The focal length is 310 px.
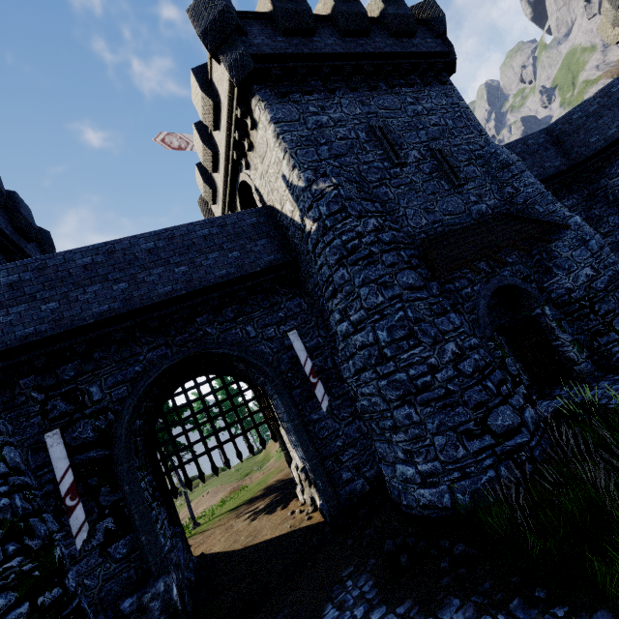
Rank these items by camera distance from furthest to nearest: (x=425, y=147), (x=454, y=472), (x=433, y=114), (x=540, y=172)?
(x=540, y=172), (x=433, y=114), (x=425, y=147), (x=454, y=472)

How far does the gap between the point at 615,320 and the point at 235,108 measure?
15.2 m

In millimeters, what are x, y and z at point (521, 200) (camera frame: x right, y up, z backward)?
(8360, 4285, -12188)

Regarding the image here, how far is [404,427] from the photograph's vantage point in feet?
26.1

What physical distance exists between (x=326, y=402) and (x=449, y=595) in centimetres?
542

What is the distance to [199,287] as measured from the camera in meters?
10.4

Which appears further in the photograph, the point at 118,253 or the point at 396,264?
the point at 118,253

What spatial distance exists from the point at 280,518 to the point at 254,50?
677 inches

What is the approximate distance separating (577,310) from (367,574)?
10.9 m

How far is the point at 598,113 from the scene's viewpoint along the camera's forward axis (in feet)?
50.3

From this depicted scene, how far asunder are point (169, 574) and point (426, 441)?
7.57 m

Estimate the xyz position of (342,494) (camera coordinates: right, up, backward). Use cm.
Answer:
(109, -606, -1012)

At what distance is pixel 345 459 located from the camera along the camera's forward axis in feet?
34.5

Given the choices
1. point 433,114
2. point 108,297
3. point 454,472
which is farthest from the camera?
point 433,114

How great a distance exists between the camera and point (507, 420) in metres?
7.47

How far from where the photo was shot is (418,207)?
10.8 metres

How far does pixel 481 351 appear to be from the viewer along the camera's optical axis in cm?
845

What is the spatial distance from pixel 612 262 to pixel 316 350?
1131cm

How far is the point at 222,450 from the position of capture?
12.1 meters

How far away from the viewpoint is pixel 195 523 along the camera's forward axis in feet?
56.3

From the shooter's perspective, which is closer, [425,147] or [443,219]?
[443,219]

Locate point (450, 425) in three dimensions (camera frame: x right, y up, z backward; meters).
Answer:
(3.38, -2.78, -7.44)

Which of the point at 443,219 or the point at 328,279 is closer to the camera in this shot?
the point at 328,279
